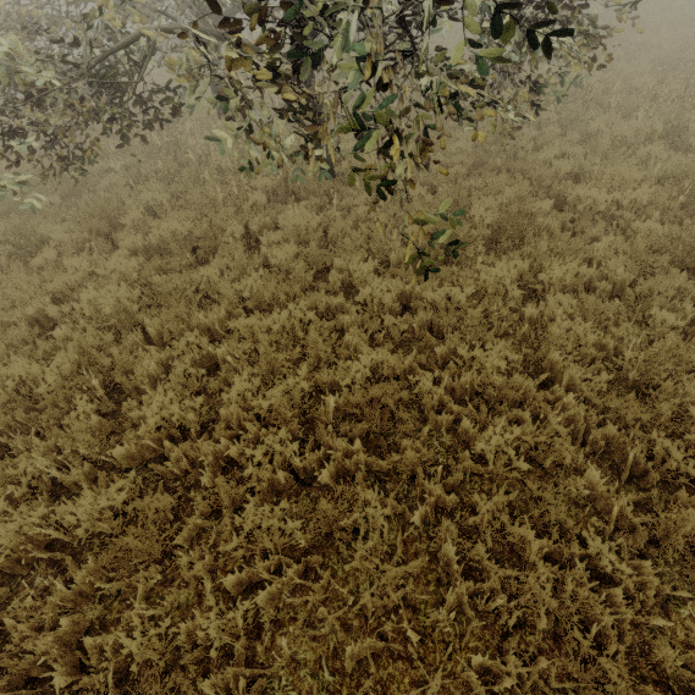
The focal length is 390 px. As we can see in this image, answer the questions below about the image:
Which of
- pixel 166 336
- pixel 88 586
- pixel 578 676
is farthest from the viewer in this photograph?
pixel 166 336

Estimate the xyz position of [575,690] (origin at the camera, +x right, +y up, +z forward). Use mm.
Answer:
(1570, -2351, 2665)

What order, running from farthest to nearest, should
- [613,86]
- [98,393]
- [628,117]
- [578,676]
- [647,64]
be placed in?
[647,64], [613,86], [628,117], [98,393], [578,676]

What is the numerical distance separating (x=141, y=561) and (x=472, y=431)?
3.19 m

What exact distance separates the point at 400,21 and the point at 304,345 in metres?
3.39

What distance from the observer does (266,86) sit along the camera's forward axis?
3.03 m

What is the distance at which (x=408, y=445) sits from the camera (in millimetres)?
3849

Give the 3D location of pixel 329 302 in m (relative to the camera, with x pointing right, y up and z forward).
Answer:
(-0.25, 0.64, 5.48)

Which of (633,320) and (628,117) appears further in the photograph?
(628,117)

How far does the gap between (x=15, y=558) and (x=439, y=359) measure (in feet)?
14.7

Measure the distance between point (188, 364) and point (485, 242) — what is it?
495 cm

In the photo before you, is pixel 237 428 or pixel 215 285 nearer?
pixel 237 428

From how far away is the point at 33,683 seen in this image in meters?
3.06

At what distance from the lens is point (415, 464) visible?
148 inches

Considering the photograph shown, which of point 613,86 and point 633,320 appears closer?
point 633,320

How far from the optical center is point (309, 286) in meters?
6.26

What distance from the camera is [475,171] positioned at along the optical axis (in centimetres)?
794

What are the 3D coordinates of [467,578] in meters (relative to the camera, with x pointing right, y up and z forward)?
(0.99, -1.89, 3.20)

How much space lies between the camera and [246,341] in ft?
15.8

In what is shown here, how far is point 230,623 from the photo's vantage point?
2960mm

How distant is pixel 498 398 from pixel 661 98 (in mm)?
10449

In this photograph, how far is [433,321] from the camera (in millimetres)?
5097

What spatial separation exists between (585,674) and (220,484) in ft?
9.97
